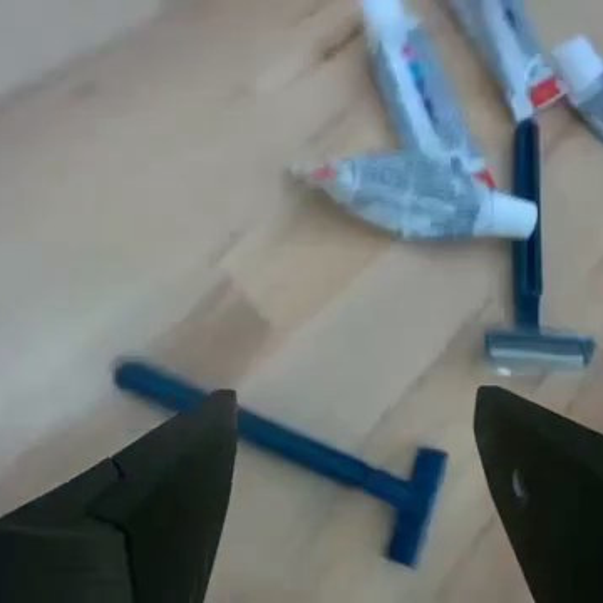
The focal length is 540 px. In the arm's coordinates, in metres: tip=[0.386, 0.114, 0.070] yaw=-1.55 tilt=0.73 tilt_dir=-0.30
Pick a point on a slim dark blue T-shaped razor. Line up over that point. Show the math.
Slim dark blue T-shaped razor: pixel (309, 456)
Going straight down, the gripper lands at: (281, 439)
Offset right in the picture ≈ 0.009 m
Offset up in the picture ≈ -0.005 m
Picture right, in the arm's axes = (cos(yaw), sin(yaw)) = (cos(-1.55), sin(-1.55)) = (0.021, -1.000)
Picture up, in the arm's axes = (-sin(yaw), cos(yaw)) = (1.000, 0.021)
Move = offset right × picture right + offset up × picture up = 0.009 × (0.021, -1.000) + (-0.005) × (1.000, 0.021) = (-0.005, -0.009) m
New position = tip + move = (0.386, 0.114) + (-0.005, -0.009) = (0.381, 0.105) m
Distance to move = √((-0.005)² + (-0.009)²) = 0.010 m
Lined up to begin with (within 0.02 m)? 0.010 < 0.02, so yes
